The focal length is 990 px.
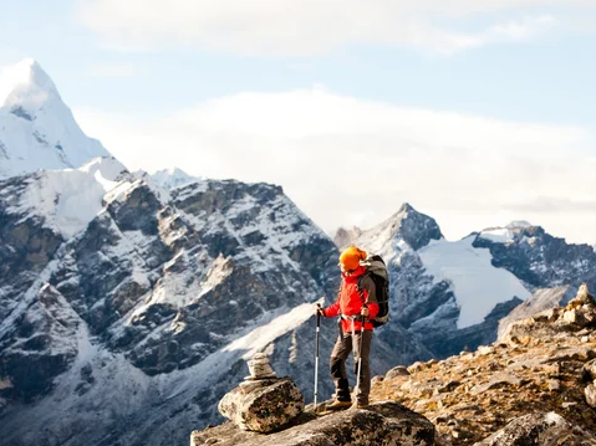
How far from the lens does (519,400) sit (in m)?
26.8

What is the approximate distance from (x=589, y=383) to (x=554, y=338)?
5.93 meters

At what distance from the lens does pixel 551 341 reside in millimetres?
33480

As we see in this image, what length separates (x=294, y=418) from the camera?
23909mm

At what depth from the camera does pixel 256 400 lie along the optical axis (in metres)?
23.7

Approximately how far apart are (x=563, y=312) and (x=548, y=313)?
0.57 m

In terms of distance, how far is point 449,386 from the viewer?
97.6 feet

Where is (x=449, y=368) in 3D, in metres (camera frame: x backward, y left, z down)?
(-34.15, -5.20, 4.99)

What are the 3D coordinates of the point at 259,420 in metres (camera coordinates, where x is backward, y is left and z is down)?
(-23.63, 0.92, 4.71)

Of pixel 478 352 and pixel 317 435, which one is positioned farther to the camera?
pixel 478 352

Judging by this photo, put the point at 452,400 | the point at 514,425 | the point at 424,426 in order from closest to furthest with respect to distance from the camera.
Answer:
the point at 514,425 → the point at 424,426 → the point at 452,400

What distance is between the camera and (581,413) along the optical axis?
26.4 meters

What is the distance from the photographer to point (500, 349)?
114ft

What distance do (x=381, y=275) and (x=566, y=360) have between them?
7649 mm

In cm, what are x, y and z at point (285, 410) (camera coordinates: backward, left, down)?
(-2375, 30, 450)

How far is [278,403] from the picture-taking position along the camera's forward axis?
936 inches

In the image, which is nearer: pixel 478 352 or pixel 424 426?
pixel 424 426

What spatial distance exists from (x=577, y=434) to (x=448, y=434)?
5.36 metres

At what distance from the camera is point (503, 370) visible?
30.1 m

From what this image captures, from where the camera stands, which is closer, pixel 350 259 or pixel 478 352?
pixel 350 259

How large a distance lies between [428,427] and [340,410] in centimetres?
309

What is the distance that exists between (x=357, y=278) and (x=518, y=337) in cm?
1271

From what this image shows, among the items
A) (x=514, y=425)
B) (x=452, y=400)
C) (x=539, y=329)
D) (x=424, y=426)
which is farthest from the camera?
(x=539, y=329)
